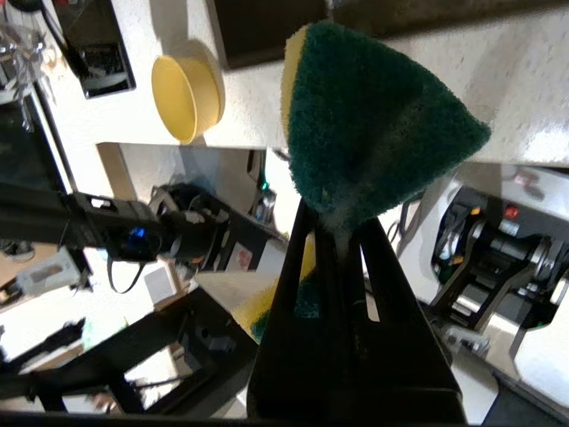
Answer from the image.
The camera depth at the spot at [275, 211] is 204.8 cm.
The camera depth at the spot at [504, 75] is 27.4 cm.
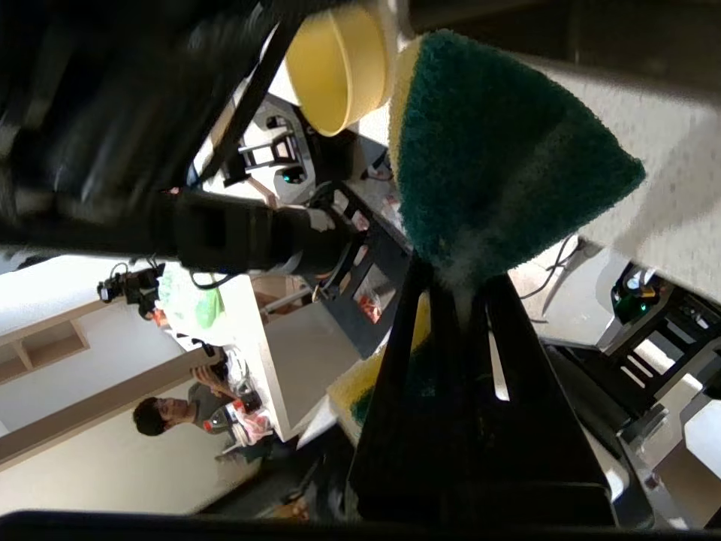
The camera depth at the spot at [182, 303] is 166.8 cm.
The camera depth at the spot at [125, 139] is 17.6 cm.
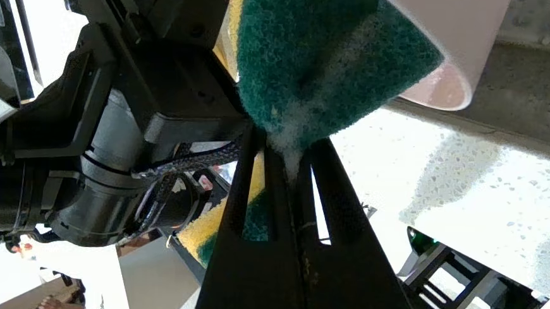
The camera depth at the spot at [183, 197] is 62.8 cm.
The camera depth at the spot at [530, 161] is 26.8 cm.
